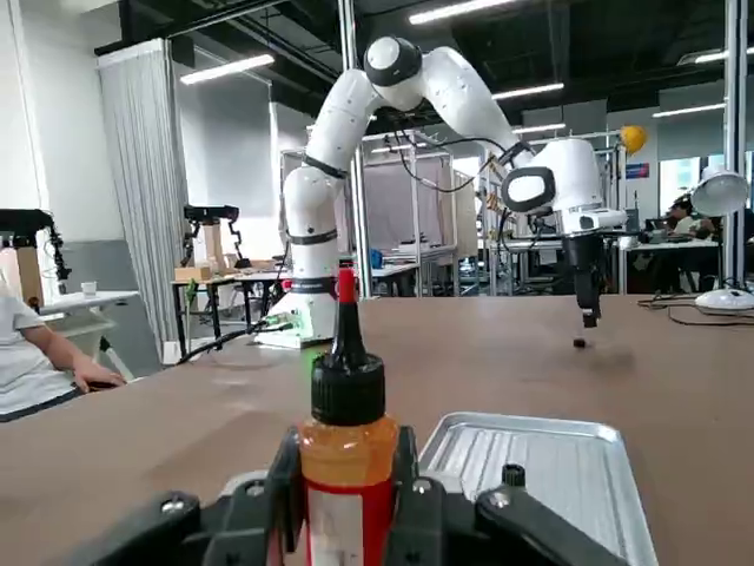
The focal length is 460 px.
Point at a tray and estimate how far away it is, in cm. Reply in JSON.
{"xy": [567, 471], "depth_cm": 44.4}
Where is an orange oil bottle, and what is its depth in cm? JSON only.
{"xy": [343, 439], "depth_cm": 12.5}
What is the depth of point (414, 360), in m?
0.863
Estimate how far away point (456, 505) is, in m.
0.109
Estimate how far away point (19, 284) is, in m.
2.154
